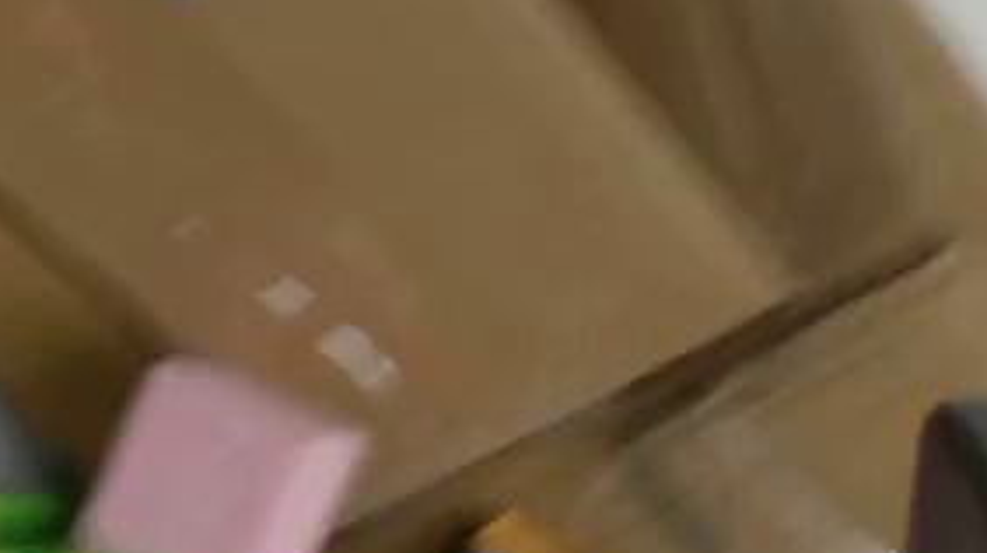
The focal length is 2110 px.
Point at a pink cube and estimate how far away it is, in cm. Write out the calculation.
Position in the image: (222, 481)
Endpoints: (112, 443), (323, 538)
Apparent span = √((323 − 112)² + (538 − 443)²) = 231 px
Physical span ≈ 4.6 cm
Distance from the camera = focal length × physical span / apparent span = 2110 × 4.6 / 231 = 42.0 cm
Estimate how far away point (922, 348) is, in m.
0.461
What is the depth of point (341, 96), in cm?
40.5
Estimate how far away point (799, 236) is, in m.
0.470
